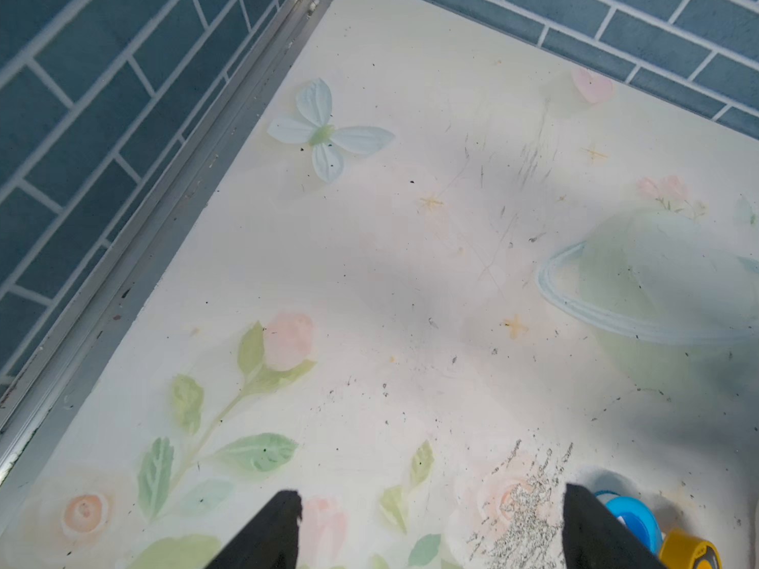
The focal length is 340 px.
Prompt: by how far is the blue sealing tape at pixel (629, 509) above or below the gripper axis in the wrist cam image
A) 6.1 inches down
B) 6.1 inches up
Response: A) 6.1 inches down

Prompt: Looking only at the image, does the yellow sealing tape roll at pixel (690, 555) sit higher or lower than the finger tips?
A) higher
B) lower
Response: B) lower

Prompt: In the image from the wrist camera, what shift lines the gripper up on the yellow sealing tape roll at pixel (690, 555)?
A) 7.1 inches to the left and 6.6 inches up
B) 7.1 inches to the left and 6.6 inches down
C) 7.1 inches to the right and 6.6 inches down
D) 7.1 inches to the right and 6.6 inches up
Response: C) 7.1 inches to the right and 6.6 inches down

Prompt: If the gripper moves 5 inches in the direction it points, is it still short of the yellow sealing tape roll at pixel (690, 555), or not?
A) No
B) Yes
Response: A) No

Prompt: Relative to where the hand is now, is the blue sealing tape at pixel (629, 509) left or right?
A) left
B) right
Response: B) right

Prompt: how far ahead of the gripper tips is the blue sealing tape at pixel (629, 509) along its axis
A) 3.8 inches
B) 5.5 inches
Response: A) 3.8 inches

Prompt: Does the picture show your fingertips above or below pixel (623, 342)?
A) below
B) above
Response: A) below

